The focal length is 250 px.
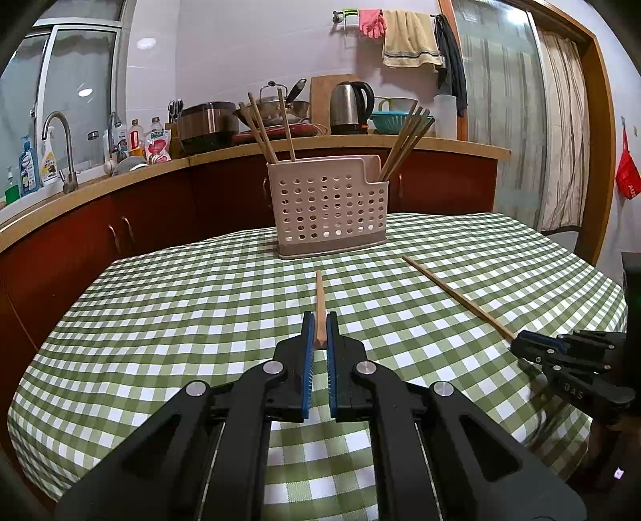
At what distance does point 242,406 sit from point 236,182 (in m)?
0.869

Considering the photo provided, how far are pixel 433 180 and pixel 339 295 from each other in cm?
58.7

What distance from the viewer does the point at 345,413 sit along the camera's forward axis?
0.063m

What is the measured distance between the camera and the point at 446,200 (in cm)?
70.5

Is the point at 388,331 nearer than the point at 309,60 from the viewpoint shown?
Yes

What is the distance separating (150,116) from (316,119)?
3.410 ft

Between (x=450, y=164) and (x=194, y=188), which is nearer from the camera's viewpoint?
(x=450, y=164)

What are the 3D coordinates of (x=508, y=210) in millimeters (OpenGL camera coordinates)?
(1337, 344, -1370)

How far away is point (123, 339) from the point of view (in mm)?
218

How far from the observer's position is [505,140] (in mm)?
1174

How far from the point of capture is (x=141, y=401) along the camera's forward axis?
0.148 m

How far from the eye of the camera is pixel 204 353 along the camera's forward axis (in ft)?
0.690

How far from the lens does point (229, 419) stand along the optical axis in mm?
51

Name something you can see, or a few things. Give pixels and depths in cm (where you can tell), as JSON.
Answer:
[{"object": "holder", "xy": [329, 206], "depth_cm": 35.9}, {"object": "chopstick", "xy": [319, 299]}]

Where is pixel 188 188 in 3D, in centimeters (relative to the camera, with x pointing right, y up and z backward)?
(-51.5, 27.4, -83.2)

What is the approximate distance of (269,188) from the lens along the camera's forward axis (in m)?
0.807

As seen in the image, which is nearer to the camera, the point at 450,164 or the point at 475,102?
the point at 450,164

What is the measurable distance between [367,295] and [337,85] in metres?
0.888
